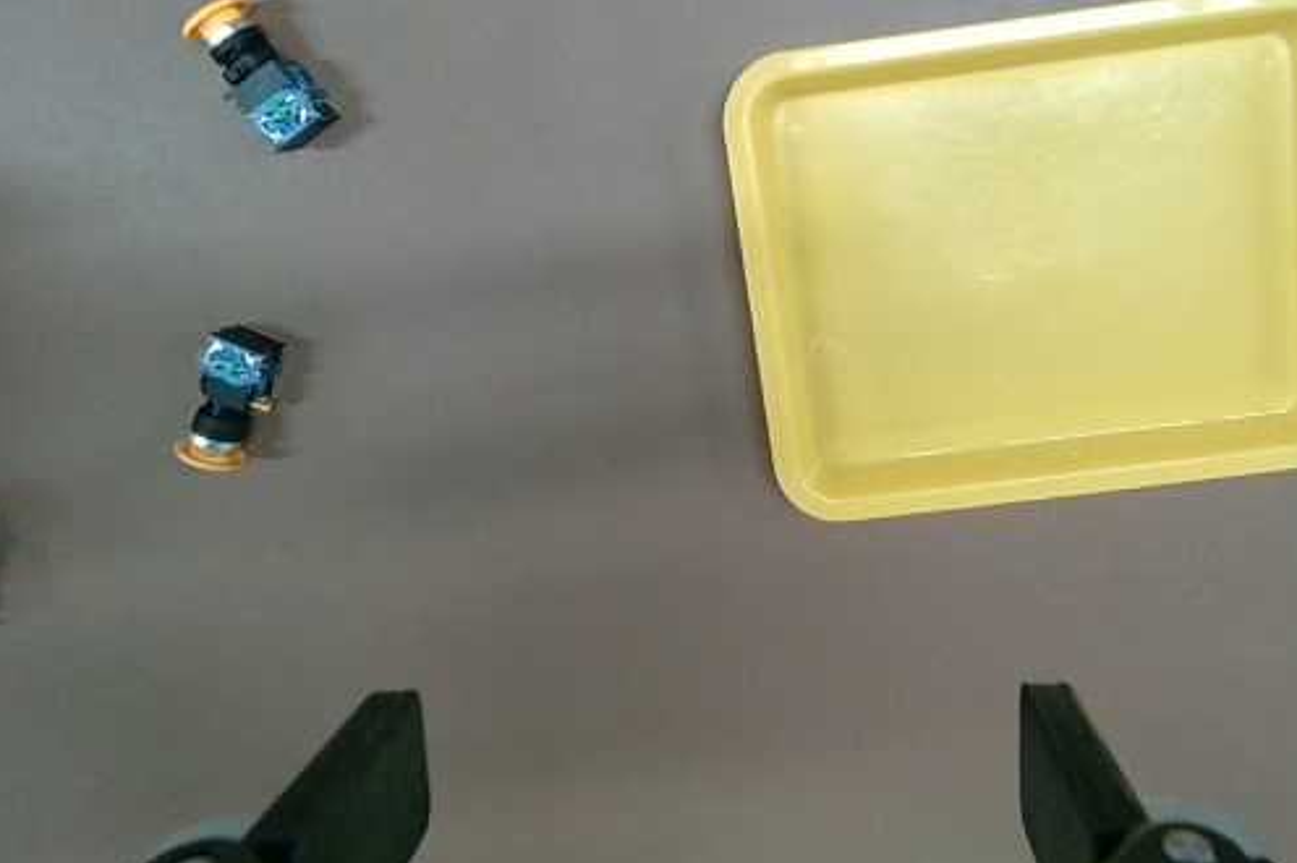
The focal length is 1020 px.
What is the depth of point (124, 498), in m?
0.624
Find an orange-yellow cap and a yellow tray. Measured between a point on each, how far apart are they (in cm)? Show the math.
Orange-yellow cap: at (223, 11), depth ~ 53.1 cm
Yellow tray: at (1055, 252), depth ~ 56.9 cm
Offset across the image ~ 46.6 cm
Depth offset = 56.9 - 53.1 = 3.8 cm
Straight-line distance = sqrt(offset across the image**2 + depth offset**2) = sqrt(46.6**2 + 3.8**2) = 46.8 cm
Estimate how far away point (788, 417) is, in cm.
57.2
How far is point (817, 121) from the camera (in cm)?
55.8
